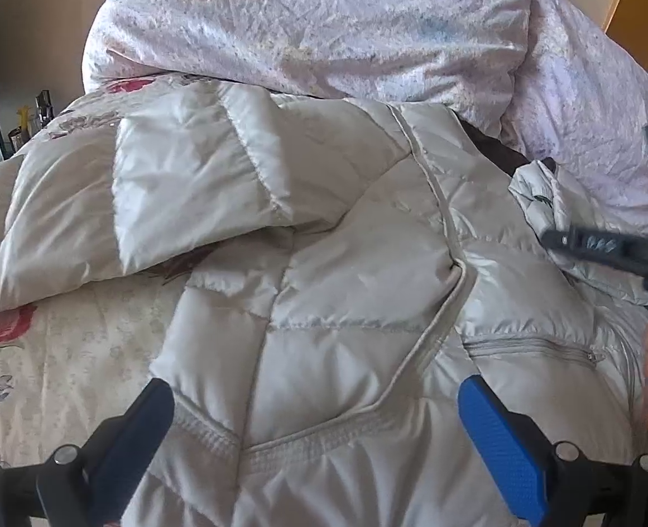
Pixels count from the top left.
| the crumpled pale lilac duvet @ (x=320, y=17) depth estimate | 36 cm |
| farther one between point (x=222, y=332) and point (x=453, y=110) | Point (x=453, y=110) |
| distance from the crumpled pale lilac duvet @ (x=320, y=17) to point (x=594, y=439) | 50 cm |
